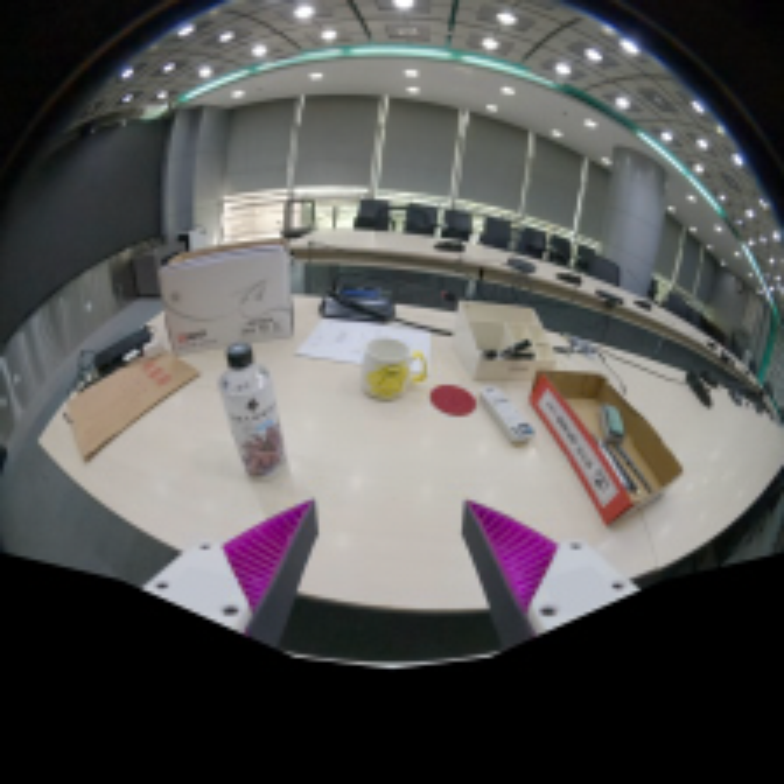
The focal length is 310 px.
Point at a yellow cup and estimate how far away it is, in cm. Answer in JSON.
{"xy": [386, 362], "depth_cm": 53.9}
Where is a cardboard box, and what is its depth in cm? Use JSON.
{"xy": [215, 299], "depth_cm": 60.2}
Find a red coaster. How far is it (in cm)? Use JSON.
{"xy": [456, 400], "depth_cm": 60.4}
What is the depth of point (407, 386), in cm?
62.6
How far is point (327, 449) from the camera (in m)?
0.469
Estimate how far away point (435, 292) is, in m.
2.171
